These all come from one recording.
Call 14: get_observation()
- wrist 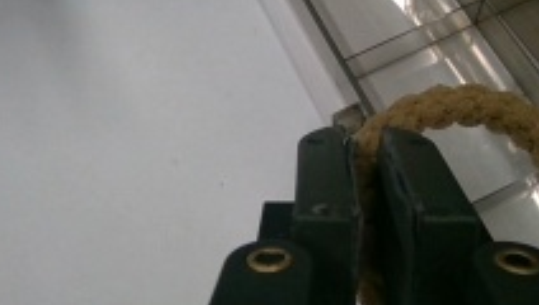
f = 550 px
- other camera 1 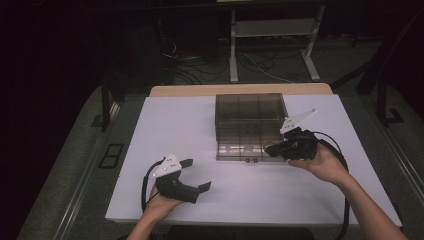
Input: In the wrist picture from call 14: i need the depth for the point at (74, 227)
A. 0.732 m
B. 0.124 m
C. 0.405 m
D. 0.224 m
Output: D.
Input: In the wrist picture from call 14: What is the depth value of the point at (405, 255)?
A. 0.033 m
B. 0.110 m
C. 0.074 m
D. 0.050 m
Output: C.
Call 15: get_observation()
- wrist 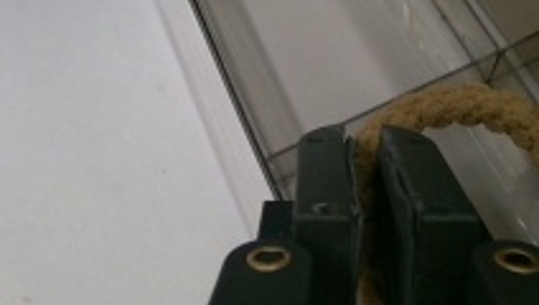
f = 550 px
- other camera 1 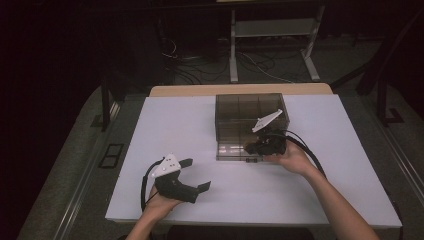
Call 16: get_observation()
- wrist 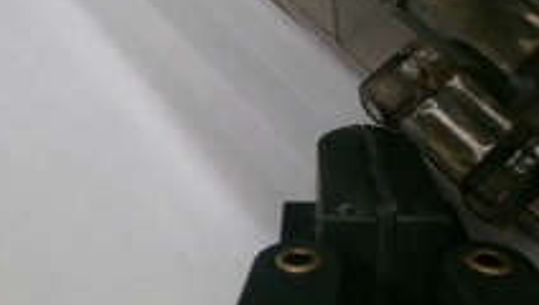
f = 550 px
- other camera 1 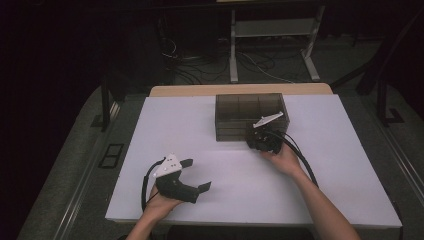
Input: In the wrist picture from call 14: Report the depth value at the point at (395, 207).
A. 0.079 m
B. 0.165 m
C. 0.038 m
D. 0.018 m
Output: A.
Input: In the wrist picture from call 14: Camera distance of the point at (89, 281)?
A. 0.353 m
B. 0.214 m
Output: B.
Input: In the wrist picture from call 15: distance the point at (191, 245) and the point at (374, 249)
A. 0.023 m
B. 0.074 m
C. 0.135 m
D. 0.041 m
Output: B.
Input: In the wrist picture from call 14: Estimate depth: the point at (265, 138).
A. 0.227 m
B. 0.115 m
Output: A.
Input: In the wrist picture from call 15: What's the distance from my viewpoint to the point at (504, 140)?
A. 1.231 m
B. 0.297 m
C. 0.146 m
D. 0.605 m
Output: C.
